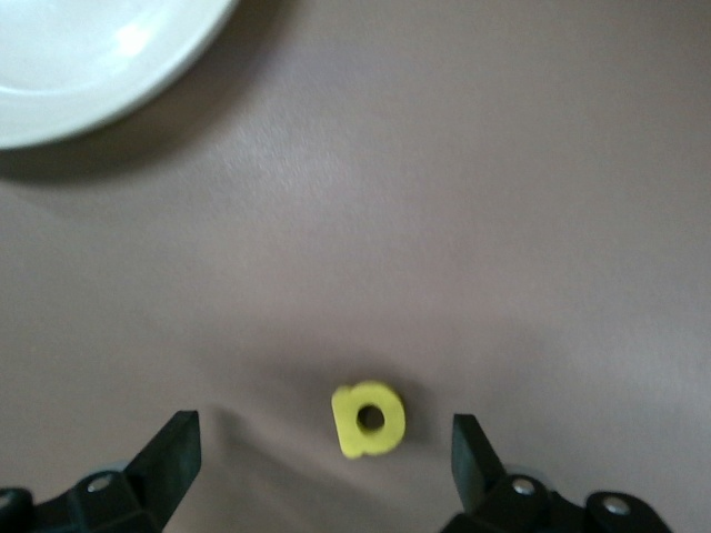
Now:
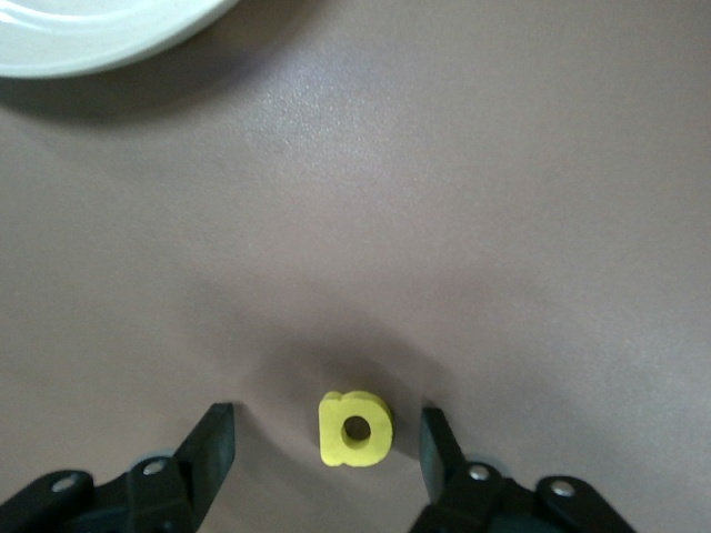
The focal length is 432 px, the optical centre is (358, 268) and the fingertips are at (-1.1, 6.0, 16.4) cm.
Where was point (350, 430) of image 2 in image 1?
[364, 419]
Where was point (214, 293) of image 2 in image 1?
[214, 317]
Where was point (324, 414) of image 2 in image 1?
[338, 407]
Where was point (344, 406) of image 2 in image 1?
[356, 396]
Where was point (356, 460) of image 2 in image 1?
[374, 447]
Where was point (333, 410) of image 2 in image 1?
[346, 401]
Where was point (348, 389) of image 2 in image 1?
[357, 380]
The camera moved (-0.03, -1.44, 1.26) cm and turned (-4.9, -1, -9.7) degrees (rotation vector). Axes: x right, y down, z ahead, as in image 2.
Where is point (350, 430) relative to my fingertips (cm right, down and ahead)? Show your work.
In image 1: (364, 419)
Lens distortion: small
With the camera's turn undone = (364, 419) rotated by (4.9, 1, 9.7) degrees = (349, 378)
Shift in y = 378 - 430 = -52 px
Pixels from centre = 378 - 268 = 110 px
Depth = (focal length * move down - pixels from centre * move ahead) / shift = (432 * (-1.44) - 110 * 1.26) / (-52) = (-622.08 - 138.6) / (-52) = -760.68 / (-52) = 14.6 cm
Right of the camera = (x - centre x) * depth / focal length = (350 - 358) * 14.6 / 432 = -0.3 cm
Down from the camera = (y - centre y) * depth / focal length = (430 - 268) * 14.6 / 432 = 5.5 cm
From the fingertips = (right, down, depth) - fingertips = (-0.3, 5.5, 14.6) - (-1.1, 6.0, 16.4) = (0.8, -0.5, -1.8) cm
Would the fingertips close on that exact spot? yes
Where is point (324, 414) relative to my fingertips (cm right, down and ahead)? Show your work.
In image 1: (338, 407)
Lens distortion: small
With the camera's turn undone = (338, 407) rotated by (4.9, 1, 9.7) degrees = (326, 363)
Shift in y = 363 - 414 = -51 px
Pixels from centre = 363 - 268 = 95 px
Depth = (focal length * move down - pixels from centre * move ahead) / shift = (432 * (-1.44) - 95 * 1.26) / (-51) = (-622.08 - 119.7) / (-51) = -741.78 / (-51) = 14.5 cm
Right of the camera = (x - centre x) * depth / focal length = (324 - 358) * 14.5 / 432 = -1.1 cm
Down from the camera = (y - centre y) * depth / focal length = (414 - 268) * 14.5 / 432 = 4.9 cm
From the fingertips = (right, down, depth) - fingertips = (-1.1, 4.9, 14.5) - (-1.1, 6.0, 16.4) = (0.0, -1.1, -1.9) cm
Would the fingertips close on that exact spot? maybe
